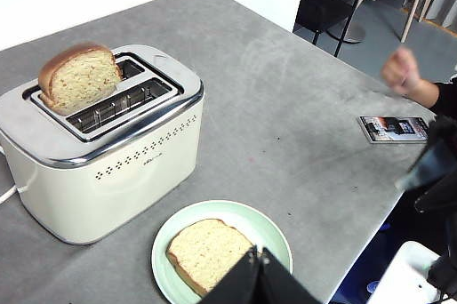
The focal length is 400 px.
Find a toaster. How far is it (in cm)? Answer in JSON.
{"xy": [90, 167], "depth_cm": 45.1}
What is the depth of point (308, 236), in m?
0.65
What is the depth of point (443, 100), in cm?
95.9
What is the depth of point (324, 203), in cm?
71.0
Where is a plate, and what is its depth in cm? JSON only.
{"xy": [258, 228], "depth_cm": 64.3}
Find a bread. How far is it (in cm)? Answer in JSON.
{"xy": [83, 76], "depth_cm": 50.0}
